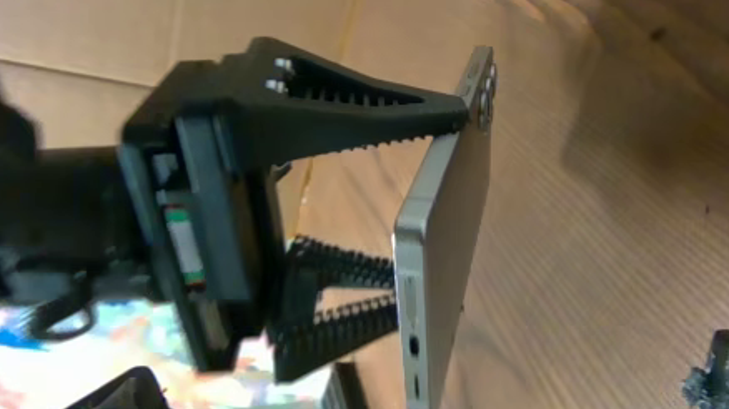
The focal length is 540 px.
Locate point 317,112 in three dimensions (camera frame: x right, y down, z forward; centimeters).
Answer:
(-1.3, -2.6, 15.2)

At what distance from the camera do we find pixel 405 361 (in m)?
0.155

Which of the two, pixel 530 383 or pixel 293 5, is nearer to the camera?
pixel 530 383

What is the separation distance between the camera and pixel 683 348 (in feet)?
0.687

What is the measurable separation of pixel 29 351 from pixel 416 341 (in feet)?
3.478

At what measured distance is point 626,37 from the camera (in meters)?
0.258

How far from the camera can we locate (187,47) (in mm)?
696

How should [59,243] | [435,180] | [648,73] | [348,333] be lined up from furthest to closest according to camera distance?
[648,73]
[348,333]
[59,243]
[435,180]

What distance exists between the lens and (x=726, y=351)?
7.9 cm

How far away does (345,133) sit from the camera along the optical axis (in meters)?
0.158

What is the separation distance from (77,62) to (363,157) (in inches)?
14.38

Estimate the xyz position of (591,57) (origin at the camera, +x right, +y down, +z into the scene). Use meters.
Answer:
(0.124, -0.080, 0.281)

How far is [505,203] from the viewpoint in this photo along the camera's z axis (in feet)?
1.125

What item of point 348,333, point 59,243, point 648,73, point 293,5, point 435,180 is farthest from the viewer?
point 293,5

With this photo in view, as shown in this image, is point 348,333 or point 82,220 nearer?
point 82,220

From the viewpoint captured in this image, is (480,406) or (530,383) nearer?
(530,383)

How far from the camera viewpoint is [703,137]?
0.691 ft

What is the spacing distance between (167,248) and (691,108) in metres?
0.211

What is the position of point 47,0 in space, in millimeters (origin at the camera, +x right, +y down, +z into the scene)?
(-355, -230, 636)

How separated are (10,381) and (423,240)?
1.136 m

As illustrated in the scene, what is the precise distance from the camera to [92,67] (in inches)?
26.78

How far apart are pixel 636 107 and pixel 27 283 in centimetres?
25.5

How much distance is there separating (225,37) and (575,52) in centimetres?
51.9
